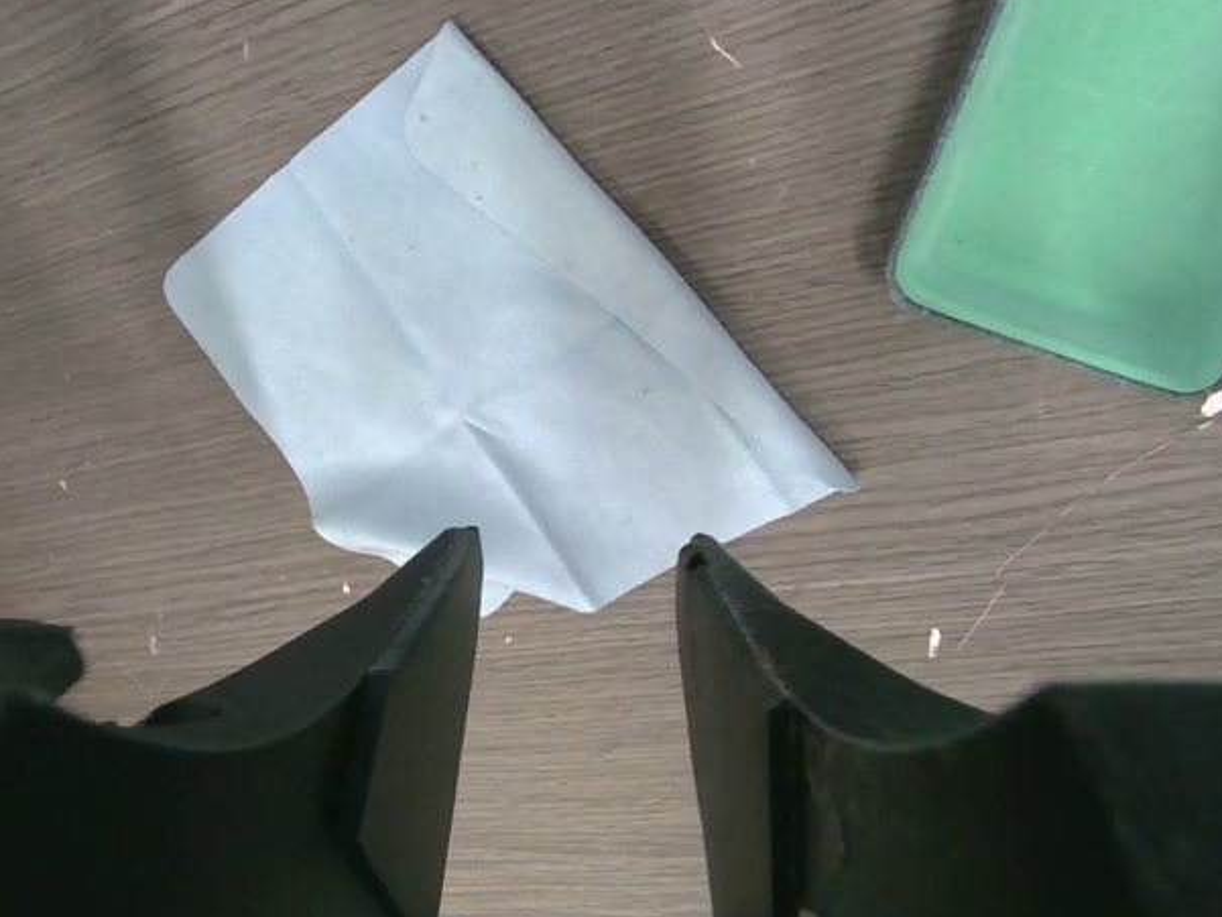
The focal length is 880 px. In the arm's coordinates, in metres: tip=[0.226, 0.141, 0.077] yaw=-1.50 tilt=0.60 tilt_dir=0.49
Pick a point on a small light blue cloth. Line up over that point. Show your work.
Small light blue cloth: pixel (476, 358)
Spot straight below the gripper: (651, 430)
Gap right in the image ≈ -0.044 m
Gap up in the image ≈ 0.015 m
Image right, in the arm's axes = (cos(yaw), sin(yaw)) = (cos(-1.50), sin(-1.50)) = (0.071, -0.997)
Image up, in the arm's axes = (-sin(yaw), cos(yaw)) = (0.997, 0.071)
Move = gap right · image right + gap up · image up = -0.044 · (0.071, -0.997) + 0.015 · (0.997, 0.071) = (0.012, 0.045) m
Goal = tip + move = (0.226, 0.141) + (0.012, 0.045) = (0.238, 0.186) m
Distance to move = √(0.012² + 0.045²) = 0.047 m
Already lined up (within 0.02 m)? 0.047 ≥ 0.02, so no
